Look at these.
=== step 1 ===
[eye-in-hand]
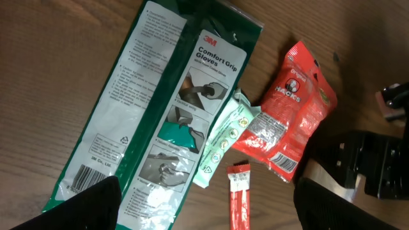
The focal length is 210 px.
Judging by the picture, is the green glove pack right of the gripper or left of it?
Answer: left
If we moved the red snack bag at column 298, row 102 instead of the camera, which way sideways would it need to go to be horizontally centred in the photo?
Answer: left
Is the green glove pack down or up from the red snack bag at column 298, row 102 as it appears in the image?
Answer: up
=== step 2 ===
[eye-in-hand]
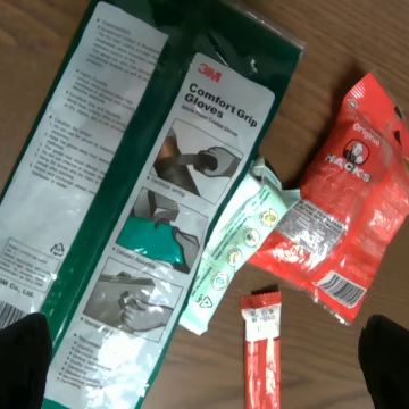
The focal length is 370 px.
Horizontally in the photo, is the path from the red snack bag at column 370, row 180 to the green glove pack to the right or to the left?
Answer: left
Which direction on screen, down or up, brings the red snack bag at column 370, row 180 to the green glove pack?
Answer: up
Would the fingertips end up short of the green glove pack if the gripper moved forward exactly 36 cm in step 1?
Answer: no
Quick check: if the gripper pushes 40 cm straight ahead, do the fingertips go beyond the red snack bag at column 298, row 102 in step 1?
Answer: yes
